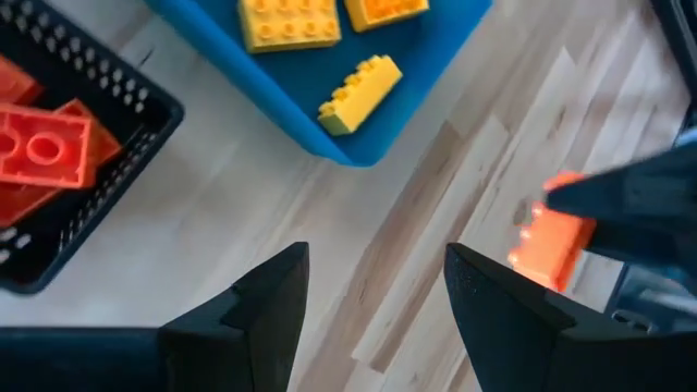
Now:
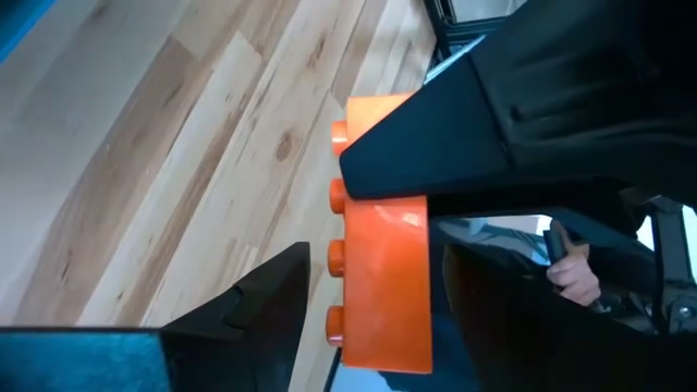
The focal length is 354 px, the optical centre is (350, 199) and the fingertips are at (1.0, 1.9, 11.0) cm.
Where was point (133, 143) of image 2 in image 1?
[413, 201]
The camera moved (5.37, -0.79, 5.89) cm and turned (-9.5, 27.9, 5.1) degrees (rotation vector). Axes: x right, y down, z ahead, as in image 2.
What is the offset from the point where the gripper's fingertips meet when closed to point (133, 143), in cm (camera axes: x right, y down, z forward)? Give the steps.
Same point in image 1: (413, 201)
Lens distortion: small
Corrected for the turn = (413, 201) rotated by (9.5, -27.9, -5.1) degrees = (233, 142)
Parallax in x = 233 - 133 = 100 px
Pixels from centre = 233 - 350 = -117 px
Depth = (focal length × move right - pixels from centre × move ahead) / parallax = (354 × 5.37 - (-117) × 5.89) / 100 = (1900.98 - (-689.13)) / 100 = 2590.11 / 100 = 25.9 cm
Right of the camera ≈ -16.1 cm
Down from the camera ≈ -4.2 cm
Offset = (right, down, depth) - fingertips = (-16.1, -4.2, 25.9) - (1.0, 1.9, 11.0) = (-17.1, -6.1, 14.9) cm
Between the fingers? no
